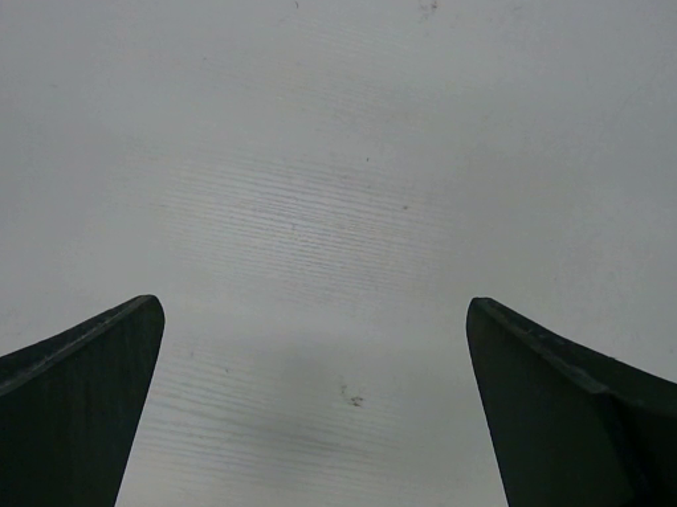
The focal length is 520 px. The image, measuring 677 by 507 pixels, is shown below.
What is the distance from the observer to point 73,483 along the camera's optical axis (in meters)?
0.099

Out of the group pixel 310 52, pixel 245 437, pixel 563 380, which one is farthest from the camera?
pixel 310 52

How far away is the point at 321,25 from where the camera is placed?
1.145 feet

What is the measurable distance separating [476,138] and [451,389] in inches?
6.63

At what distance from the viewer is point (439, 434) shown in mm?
334

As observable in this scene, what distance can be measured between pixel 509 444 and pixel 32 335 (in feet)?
1.007

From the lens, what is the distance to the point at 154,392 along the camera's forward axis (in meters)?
0.322

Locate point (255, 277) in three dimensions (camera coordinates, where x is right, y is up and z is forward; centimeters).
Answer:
(-5.3, -1.5, 33.2)

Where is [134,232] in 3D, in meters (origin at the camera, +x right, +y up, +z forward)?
(-0.131, 0.014, 0.329)

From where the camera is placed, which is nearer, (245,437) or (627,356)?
(245,437)

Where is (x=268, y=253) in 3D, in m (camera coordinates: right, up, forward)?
(-0.045, 0.000, 0.334)

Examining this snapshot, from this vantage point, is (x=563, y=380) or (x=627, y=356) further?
(x=627, y=356)

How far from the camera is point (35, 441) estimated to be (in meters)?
0.086

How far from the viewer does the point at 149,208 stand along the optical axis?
1.085 ft

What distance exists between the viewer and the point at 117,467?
0.392 ft

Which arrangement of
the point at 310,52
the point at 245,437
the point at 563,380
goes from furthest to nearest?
the point at 310,52, the point at 245,437, the point at 563,380

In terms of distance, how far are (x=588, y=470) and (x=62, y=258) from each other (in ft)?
1.068

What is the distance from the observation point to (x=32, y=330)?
0.320 meters

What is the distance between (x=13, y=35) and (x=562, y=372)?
15.29 inches

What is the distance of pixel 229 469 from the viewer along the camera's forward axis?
12.68 inches

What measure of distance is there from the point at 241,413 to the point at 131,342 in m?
0.213

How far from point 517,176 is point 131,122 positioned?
0.259 m

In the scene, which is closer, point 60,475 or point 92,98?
point 60,475
